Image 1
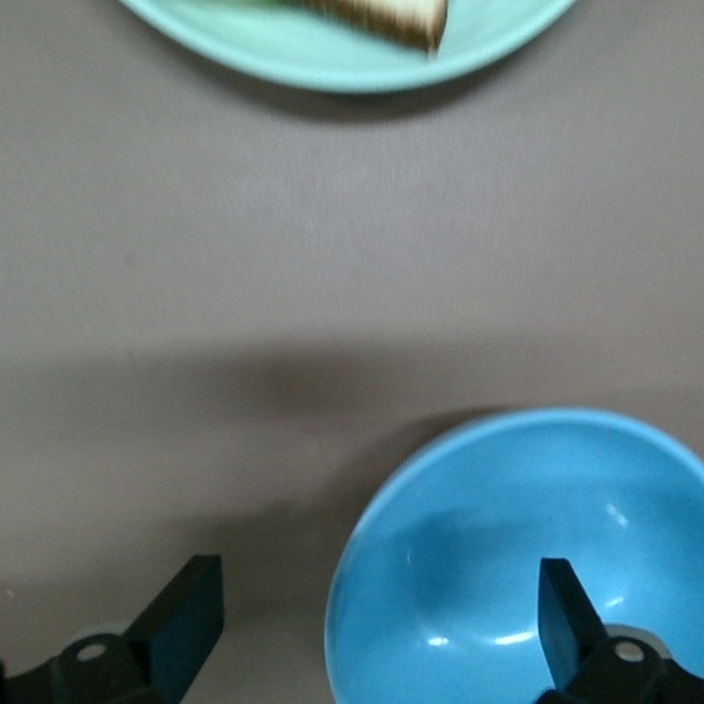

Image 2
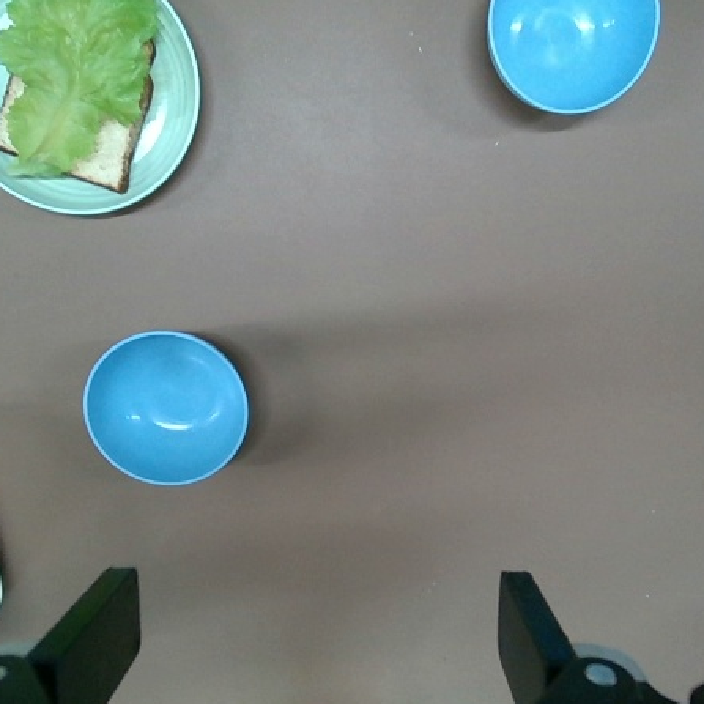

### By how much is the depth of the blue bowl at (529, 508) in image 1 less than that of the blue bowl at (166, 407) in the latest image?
13.3 inches

